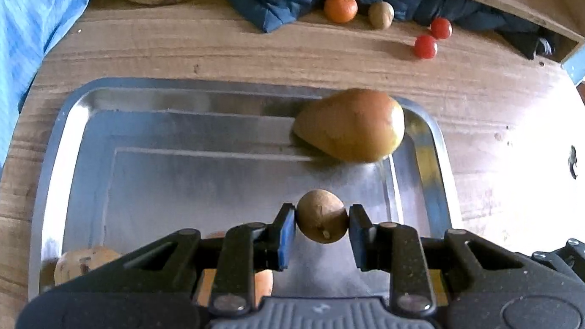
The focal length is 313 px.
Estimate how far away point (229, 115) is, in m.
0.225
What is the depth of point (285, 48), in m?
0.273
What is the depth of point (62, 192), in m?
0.160
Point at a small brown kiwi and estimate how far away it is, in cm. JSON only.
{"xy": [320, 215], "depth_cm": 14.1}
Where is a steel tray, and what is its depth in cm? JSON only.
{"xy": [65, 130], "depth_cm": 17.2}
